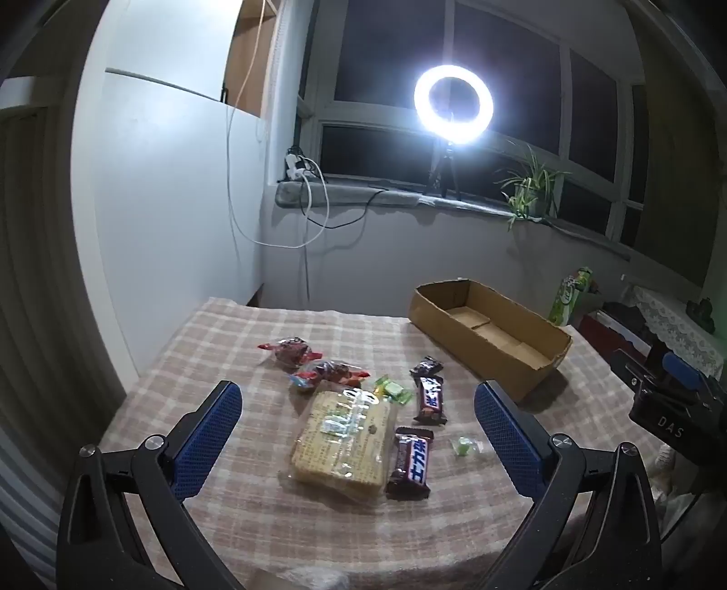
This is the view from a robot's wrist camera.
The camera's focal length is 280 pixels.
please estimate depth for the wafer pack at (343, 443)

~21.6 centimetres

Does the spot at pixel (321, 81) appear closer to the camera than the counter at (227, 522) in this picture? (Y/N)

N

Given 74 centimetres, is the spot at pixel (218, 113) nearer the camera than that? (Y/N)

Y

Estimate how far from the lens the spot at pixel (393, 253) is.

~84.1 centimetres

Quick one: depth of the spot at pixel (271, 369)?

~33.9 centimetres

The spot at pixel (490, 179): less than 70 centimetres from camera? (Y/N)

N

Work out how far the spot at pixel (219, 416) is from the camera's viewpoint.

~8.4 centimetres

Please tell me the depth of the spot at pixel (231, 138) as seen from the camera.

~47.5 centimetres

